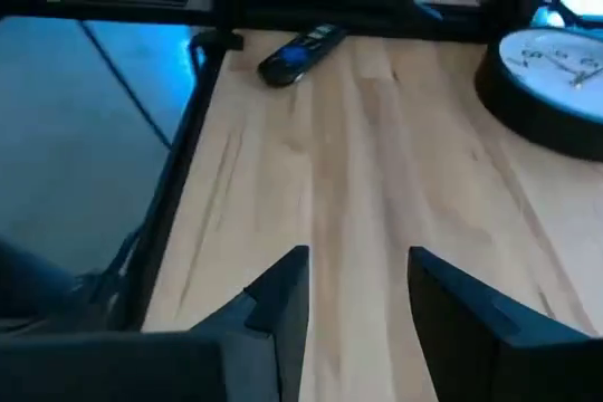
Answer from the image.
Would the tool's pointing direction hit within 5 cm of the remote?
nope
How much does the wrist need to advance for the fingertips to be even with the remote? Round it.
30 cm
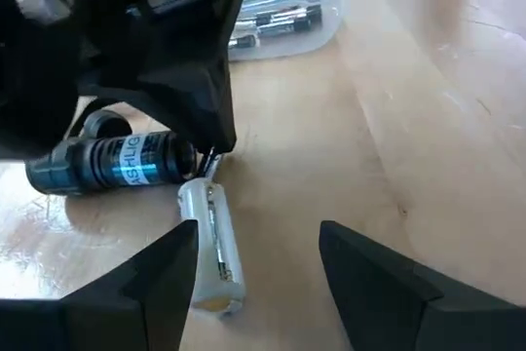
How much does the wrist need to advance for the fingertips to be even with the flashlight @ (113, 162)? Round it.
5 cm
